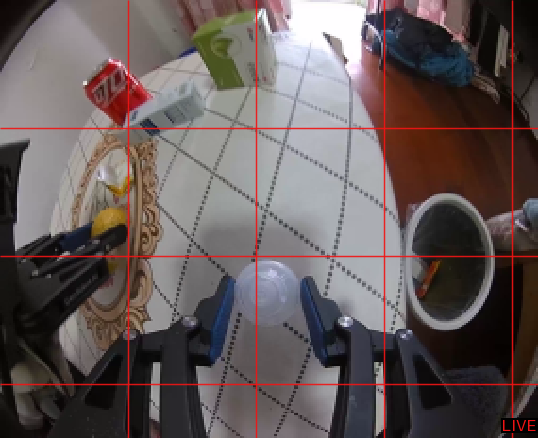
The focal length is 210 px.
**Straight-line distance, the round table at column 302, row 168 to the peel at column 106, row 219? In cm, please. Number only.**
19

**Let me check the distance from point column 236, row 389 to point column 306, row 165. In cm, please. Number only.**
18

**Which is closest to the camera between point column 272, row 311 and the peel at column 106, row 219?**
point column 272, row 311

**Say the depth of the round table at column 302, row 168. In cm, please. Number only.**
15

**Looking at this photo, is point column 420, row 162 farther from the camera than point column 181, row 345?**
Yes

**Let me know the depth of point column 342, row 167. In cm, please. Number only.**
15

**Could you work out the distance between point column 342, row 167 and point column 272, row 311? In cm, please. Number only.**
11

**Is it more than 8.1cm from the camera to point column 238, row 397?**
Yes

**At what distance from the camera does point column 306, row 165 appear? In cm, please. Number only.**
15

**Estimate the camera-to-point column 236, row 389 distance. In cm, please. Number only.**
12

